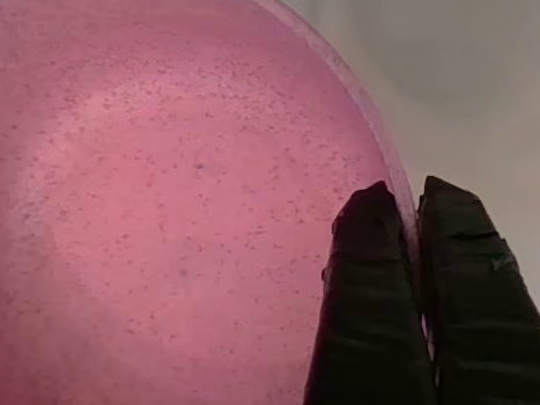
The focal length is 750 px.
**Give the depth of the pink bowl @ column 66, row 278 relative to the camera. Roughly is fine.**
7 in

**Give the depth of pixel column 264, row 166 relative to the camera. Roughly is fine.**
7 in

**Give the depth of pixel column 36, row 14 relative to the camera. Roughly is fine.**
6 in

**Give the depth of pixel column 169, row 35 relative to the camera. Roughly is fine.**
6 in

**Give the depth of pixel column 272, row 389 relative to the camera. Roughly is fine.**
7 in

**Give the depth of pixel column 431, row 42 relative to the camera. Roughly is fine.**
12 in

